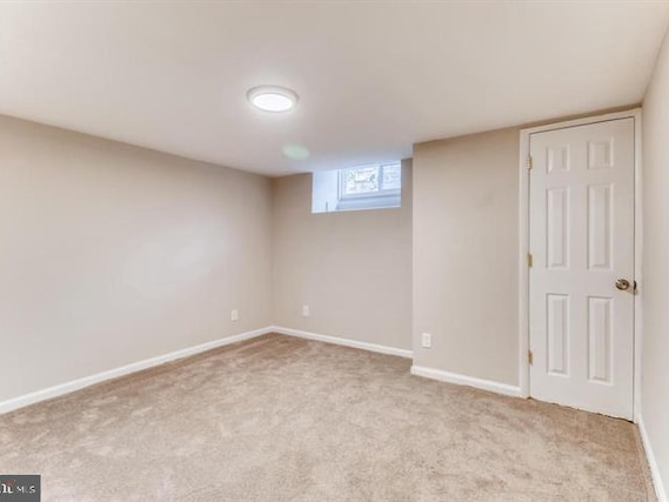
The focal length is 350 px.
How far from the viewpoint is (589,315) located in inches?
95.4

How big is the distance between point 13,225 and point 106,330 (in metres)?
1.08

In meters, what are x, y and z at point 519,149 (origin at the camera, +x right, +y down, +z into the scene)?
(1.43, -0.78, 2.67)

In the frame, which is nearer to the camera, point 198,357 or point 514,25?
point 514,25

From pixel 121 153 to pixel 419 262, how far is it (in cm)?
288

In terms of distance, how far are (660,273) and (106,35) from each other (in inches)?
112

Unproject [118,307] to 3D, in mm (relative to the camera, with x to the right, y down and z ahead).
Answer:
(-1948, 508, 3127)

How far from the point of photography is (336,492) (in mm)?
1632

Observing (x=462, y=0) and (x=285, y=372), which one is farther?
(x=285, y=372)

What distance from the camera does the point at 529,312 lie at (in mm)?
2640

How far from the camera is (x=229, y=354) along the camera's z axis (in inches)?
147

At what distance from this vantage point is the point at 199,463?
1.85 m

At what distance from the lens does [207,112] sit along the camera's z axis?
242 centimetres

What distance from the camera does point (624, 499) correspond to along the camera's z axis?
1590 millimetres

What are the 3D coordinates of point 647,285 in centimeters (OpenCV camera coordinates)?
(188, 20, 207)

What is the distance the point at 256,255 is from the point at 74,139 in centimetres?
226

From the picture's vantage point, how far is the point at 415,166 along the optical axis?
10.3 ft

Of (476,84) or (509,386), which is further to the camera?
(509,386)

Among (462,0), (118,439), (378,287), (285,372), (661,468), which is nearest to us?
(462,0)

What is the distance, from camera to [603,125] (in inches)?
93.7

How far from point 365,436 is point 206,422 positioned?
3.43 ft

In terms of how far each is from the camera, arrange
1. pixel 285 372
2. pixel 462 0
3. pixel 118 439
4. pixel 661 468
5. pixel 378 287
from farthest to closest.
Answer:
pixel 378 287 → pixel 285 372 → pixel 118 439 → pixel 661 468 → pixel 462 0

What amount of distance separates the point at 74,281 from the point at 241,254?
5.91ft
